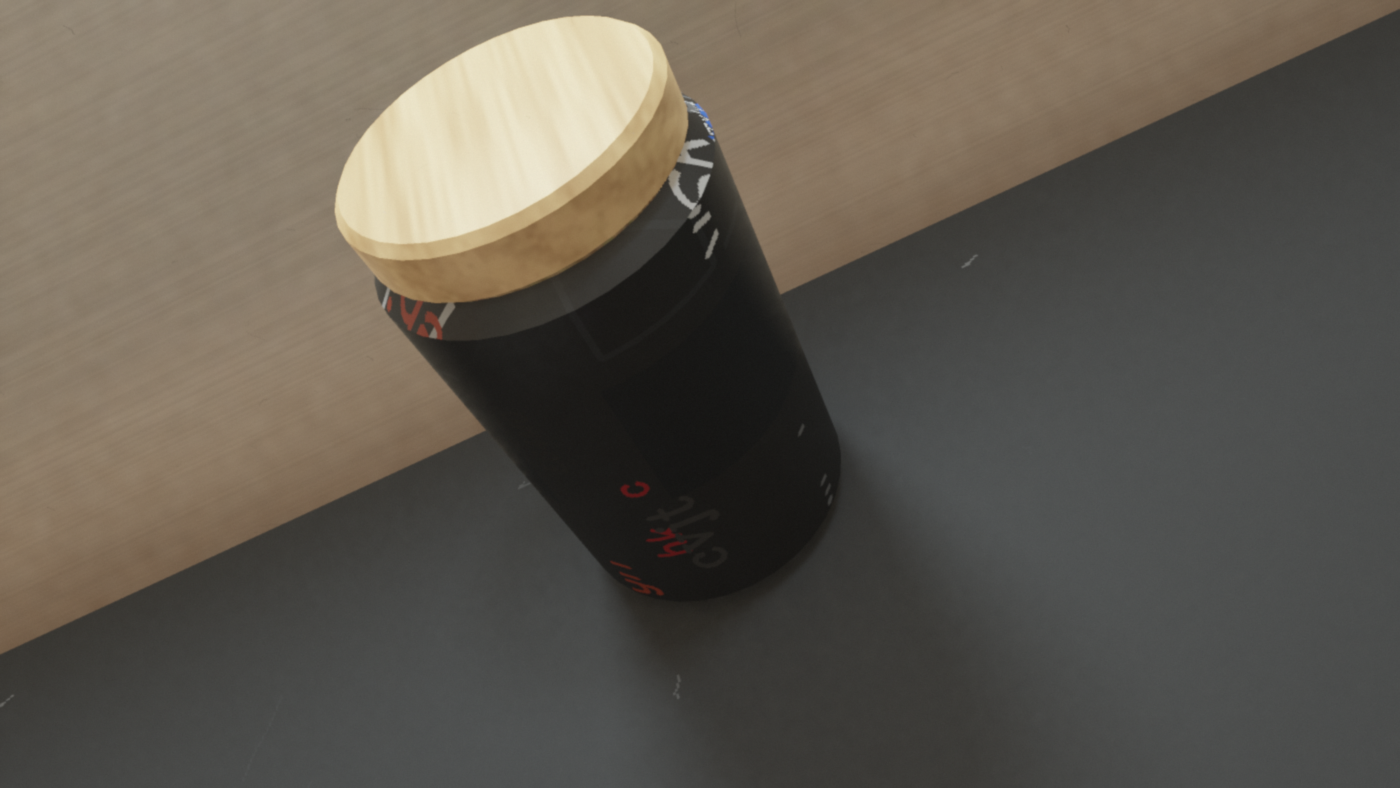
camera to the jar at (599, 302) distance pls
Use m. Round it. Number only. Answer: 0.17
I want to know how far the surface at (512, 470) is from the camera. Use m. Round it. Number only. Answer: 0.31
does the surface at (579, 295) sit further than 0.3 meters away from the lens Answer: Nope
